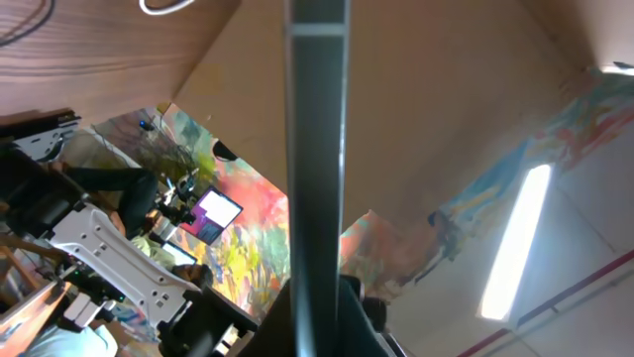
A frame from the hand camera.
Input: Checking: how far is the spot at pixel (561, 174) from my camera right now?
(A) 3.8 m
(B) 2.2 m
Output: B
Input: Say the depth of the spot at pixel (489, 325).
(A) 2.3 m
(B) 10.7 m
(C) 4.9 m
(D) 23.3 m
Output: A
Input: What's the as-the-crow-flies distance from the spot at pixel (105, 44) to the phone near (317, 149)? A rough figure will do.
Output: 0.6 m
Input: distance camera the spot at pixel (541, 261)
(A) 4.2 m
(B) 8.2 m
(C) 2.2 m
(D) 1.1 m
Output: C
Input: Tell me the distance from the camera to the spot at pixel (486, 188).
(A) 8.1 m
(B) 2.3 m
(C) 4.3 m
(D) 1.2 m
Output: B
Input: Kindly provide the distance between the spot at pixel (225, 115) and the spot at pixel (489, 325).
(A) 4.1 m
(B) 2.4 m
Output: B
